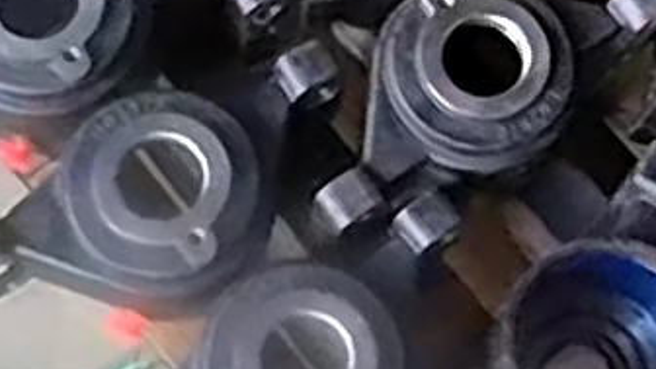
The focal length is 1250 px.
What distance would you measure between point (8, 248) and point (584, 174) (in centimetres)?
33.2

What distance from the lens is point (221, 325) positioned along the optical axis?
630 mm

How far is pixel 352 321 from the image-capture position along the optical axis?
62.5 cm

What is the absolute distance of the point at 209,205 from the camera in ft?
2.082

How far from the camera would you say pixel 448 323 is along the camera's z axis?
0.721 metres

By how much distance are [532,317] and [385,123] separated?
149mm

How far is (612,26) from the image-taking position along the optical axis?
70.4 cm

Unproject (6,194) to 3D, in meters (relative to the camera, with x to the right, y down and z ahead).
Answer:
(-0.213, 0.006, 0.824)

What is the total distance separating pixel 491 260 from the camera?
29.09 inches

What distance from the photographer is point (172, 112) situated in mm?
651

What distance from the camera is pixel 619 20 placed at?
0.704 m

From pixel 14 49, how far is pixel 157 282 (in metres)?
0.143

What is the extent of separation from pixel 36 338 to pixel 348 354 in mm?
275

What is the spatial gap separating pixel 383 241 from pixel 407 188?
0.110ft

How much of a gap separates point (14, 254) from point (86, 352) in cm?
17.1

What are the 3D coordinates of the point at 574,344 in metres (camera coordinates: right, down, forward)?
(0.143, 0.093, 0.723)

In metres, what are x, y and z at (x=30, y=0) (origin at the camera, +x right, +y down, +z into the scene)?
(-0.160, -0.099, 0.672)

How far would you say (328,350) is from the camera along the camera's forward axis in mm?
620
